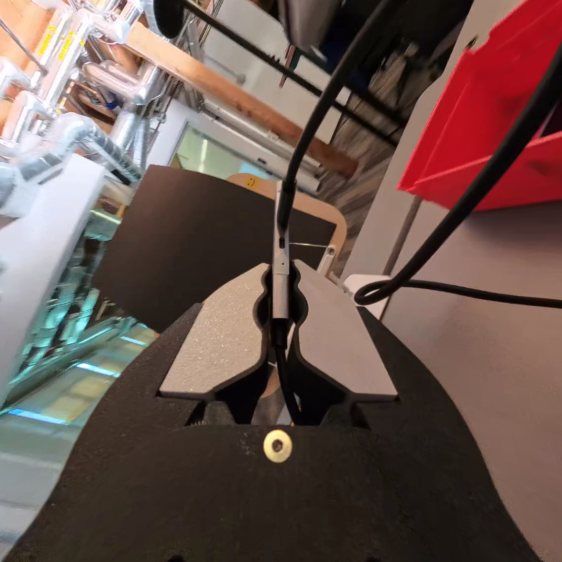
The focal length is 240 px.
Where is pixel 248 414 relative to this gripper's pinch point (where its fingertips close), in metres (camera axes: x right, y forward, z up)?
(-0.060, 0.306, -0.264)

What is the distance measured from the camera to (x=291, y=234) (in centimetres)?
39.1

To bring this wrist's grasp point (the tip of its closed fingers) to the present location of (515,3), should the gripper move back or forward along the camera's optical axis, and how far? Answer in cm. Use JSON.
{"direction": "forward", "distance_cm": 33.6}

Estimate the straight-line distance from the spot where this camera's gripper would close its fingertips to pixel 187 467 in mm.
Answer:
109

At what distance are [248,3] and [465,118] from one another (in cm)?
639.2

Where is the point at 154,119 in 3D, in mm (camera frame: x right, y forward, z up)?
(-1886, 3505, 2399)

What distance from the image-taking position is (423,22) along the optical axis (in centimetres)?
91.9

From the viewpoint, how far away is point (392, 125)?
251.3cm

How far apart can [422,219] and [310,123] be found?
41.1 centimetres

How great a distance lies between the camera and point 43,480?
2.235 meters

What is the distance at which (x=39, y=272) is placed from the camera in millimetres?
2234

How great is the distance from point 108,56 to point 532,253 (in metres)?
4.065

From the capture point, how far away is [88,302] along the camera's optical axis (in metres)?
3.786

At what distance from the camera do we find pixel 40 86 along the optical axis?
2.068 meters

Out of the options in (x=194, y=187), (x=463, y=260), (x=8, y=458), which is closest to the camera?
(x=463, y=260)

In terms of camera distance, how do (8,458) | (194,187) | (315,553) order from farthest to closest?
1. (8,458)
2. (194,187)
3. (315,553)

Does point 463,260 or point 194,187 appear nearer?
point 463,260

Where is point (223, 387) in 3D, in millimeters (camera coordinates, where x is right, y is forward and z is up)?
(-16, 64, -29)

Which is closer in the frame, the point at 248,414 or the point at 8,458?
the point at 248,414

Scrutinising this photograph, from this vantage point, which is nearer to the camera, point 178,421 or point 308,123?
point 178,421

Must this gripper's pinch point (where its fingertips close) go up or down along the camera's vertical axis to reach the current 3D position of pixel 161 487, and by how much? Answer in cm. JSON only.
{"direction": "down", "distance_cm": 4.7}

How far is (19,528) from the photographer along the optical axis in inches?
81.20

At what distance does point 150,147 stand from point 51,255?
218.6cm

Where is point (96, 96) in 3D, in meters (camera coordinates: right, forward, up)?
(-2.051, 2.621, 2.051)

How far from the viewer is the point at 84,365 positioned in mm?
4621

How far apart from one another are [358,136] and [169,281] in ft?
12.740

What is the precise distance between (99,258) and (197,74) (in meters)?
3.059
